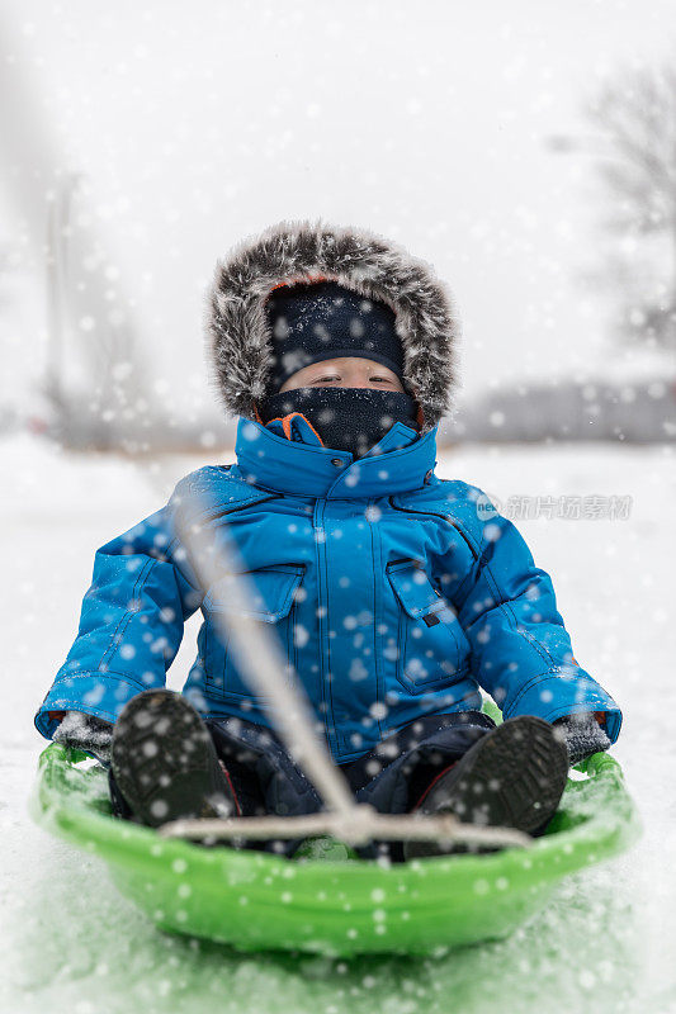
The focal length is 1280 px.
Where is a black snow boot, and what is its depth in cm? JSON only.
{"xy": [500, 783], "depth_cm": 102.6}
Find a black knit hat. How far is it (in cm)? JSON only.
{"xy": [329, 328], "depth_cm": 141.1}
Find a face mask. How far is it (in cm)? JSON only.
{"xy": [345, 413], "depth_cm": 135.9}
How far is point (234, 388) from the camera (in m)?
1.46
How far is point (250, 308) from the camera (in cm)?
145.1
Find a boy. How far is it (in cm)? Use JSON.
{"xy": [335, 572], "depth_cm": 128.2}
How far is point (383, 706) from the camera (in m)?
1.27
